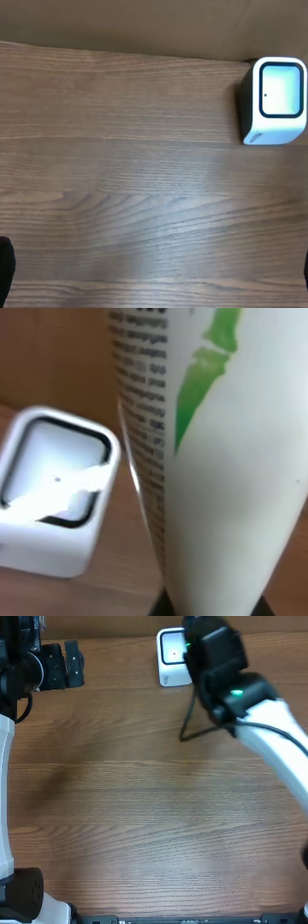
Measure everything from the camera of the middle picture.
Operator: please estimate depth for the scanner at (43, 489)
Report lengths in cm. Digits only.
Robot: 29.7
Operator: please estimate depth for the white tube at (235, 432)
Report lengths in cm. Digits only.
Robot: 5.6
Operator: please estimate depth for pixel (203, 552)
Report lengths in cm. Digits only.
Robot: 6.3
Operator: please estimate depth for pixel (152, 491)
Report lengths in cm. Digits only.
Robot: 6.7
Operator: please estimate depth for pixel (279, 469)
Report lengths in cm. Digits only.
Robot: 5.9
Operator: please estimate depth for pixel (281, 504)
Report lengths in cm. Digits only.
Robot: 6.2
